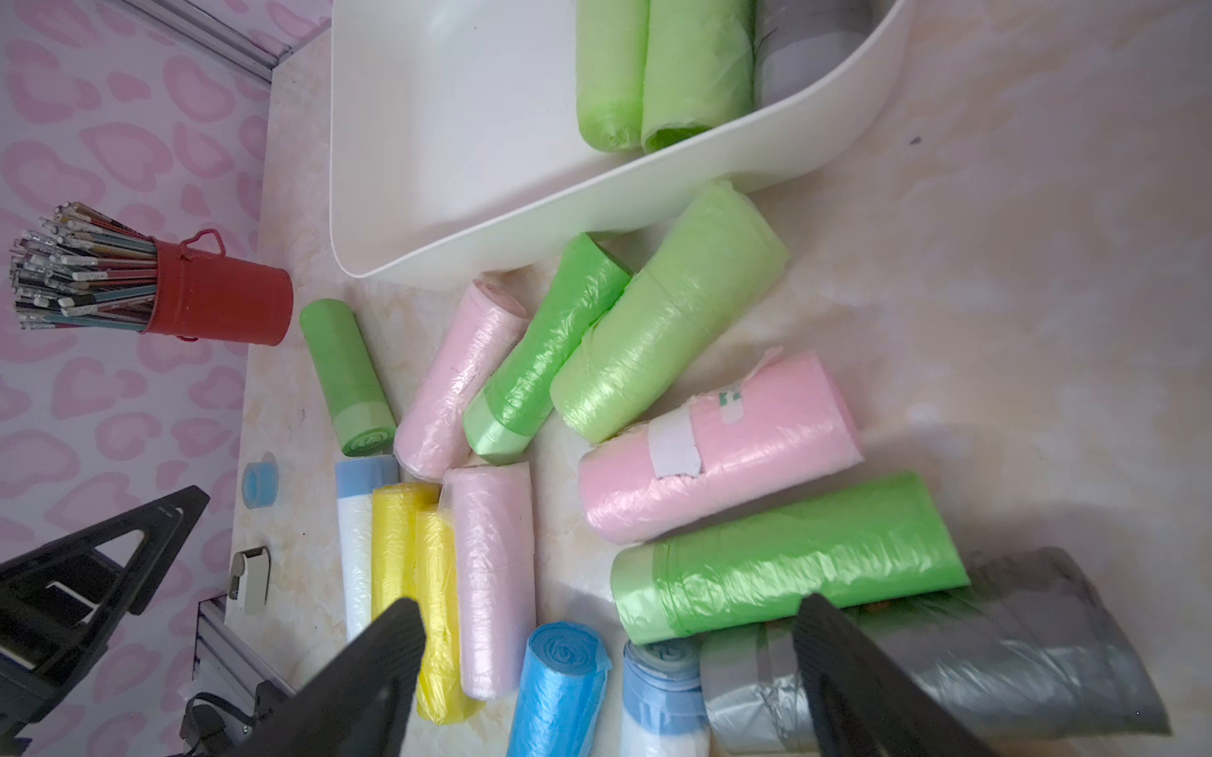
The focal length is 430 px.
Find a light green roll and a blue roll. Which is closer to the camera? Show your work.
Light green roll: pixel (701, 33), depth ≈ 19.7 cm
Blue roll: pixel (565, 666), depth ≈ 24.4 cm
Comparison: 19.7 < 24.4
Answer: light green roll
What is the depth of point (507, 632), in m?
0.263
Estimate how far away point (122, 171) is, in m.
0.526
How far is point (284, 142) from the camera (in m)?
0.549
